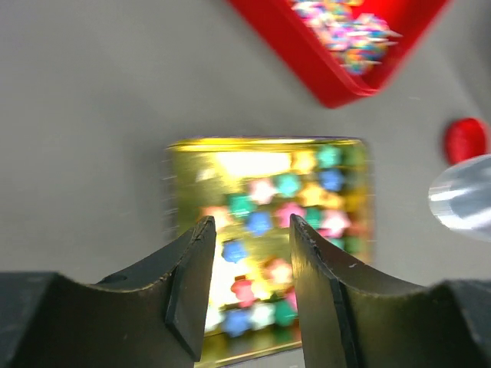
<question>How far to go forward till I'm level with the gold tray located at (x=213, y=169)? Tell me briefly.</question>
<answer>Something like 10.0 cm.</answer>
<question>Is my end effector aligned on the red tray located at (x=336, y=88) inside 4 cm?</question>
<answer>no</answer>
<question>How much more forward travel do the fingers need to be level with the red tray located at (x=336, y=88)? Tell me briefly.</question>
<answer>Roughly 15.7 cm.</answer>
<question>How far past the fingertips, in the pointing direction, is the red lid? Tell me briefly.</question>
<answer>About 20.2 cm, forward only.</answer>
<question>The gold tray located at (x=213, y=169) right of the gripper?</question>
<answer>no</answer>
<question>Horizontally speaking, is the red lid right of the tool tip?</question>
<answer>yes</answer>
